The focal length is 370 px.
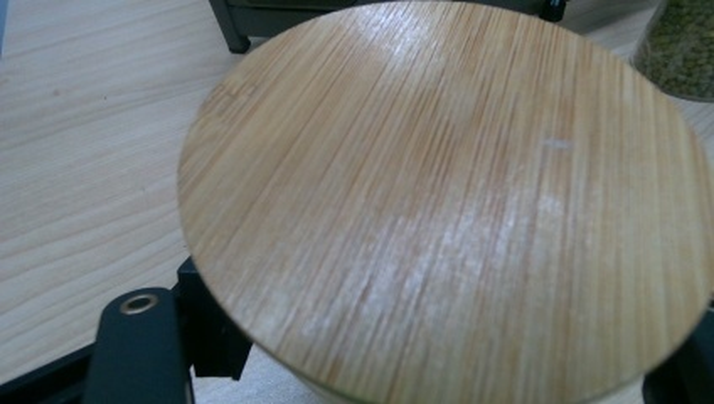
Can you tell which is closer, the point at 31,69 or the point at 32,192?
the point at 32,192

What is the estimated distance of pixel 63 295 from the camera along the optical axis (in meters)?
0.156

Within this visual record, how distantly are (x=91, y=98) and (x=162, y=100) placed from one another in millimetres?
51

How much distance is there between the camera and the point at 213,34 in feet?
0.896

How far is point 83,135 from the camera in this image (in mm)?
215

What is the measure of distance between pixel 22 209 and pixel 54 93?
0.101m

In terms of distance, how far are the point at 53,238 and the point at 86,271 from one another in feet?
0.101

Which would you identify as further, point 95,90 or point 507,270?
point 95,90

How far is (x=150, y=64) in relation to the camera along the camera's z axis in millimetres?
255

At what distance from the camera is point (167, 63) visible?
25.4 centimetres

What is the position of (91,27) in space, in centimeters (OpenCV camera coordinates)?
(-21.5, -14.1, 29.3)

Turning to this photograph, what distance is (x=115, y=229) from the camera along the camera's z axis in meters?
0.174

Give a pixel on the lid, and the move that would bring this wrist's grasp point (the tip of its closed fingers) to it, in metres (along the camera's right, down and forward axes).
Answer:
(438, 202), offset (0.000, -0.007, -0.068)

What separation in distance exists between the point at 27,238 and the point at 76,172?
0.041 m

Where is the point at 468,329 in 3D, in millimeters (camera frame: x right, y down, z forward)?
(12, 13, 38)

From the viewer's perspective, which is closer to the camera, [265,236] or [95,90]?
[265,236]

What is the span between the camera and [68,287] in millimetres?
158

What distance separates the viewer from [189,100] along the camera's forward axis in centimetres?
22.8
